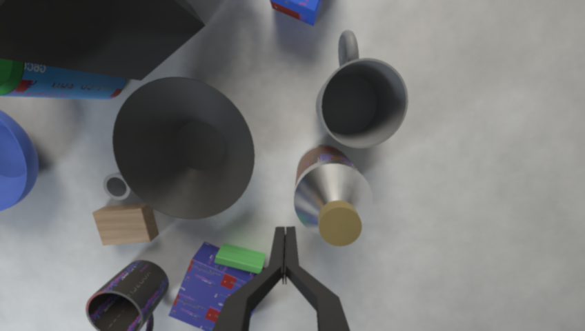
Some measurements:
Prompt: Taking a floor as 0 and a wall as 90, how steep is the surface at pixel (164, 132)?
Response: roughly 43°

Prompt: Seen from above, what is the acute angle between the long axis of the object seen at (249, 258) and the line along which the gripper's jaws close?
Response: roughly 17°

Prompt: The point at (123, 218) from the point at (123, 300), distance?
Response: roughly 138 millimetres

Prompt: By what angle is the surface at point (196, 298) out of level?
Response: roughly 0°

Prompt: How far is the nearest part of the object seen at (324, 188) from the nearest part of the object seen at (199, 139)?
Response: roughly 49 millimetres

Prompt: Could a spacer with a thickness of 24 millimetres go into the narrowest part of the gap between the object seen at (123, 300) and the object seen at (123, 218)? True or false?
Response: true

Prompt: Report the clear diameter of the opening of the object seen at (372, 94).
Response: roughly 73 millimetres

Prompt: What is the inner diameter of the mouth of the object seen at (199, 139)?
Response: roughly 161 millimetres

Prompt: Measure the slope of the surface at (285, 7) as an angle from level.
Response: roughly 90°

